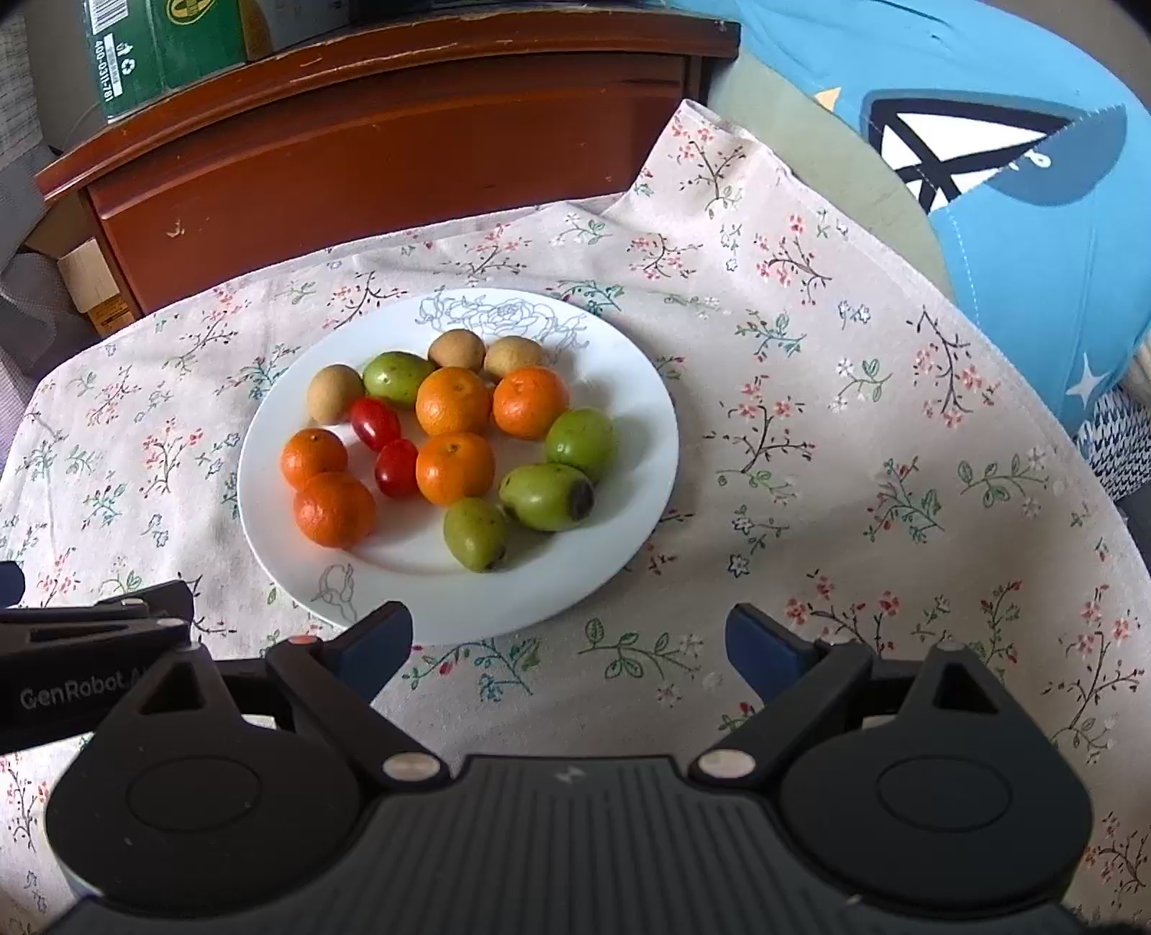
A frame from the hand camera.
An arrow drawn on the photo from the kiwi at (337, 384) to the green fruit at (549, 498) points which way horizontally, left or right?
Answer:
Right
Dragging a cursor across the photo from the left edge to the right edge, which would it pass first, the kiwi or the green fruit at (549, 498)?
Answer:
The kiwi
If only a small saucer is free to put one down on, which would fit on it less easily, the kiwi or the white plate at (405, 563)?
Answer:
The white plate
